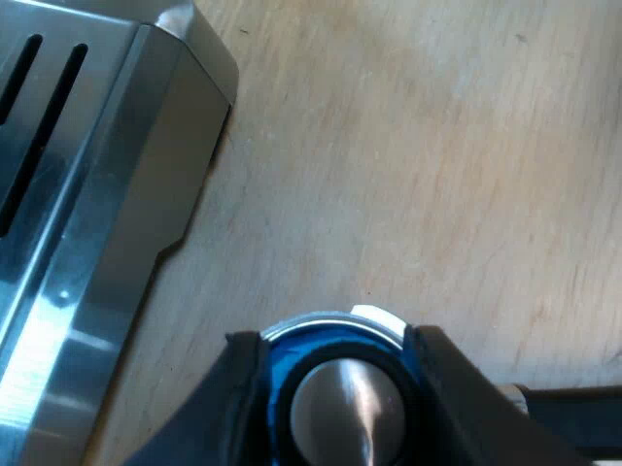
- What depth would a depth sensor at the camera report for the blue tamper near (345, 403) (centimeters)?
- Around 8.8cm
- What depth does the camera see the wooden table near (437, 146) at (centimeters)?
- Around 22.2cm
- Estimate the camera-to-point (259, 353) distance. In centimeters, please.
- Around 10.6cm
